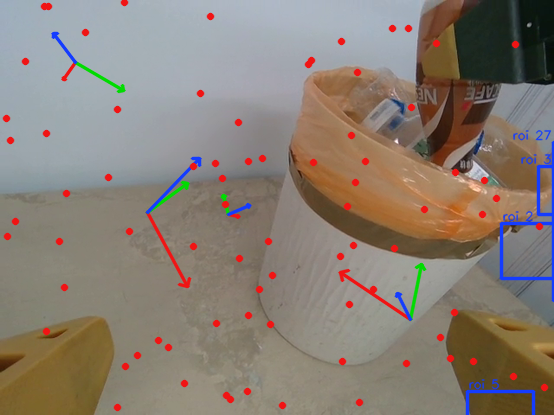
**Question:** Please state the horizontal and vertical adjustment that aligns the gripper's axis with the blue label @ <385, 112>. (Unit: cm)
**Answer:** right 11.0 and up 0.7

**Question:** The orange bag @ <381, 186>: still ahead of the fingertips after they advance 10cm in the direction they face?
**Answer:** yes

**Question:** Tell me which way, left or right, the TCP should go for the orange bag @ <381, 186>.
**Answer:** right

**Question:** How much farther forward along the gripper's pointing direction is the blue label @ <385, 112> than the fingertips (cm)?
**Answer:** 27.6

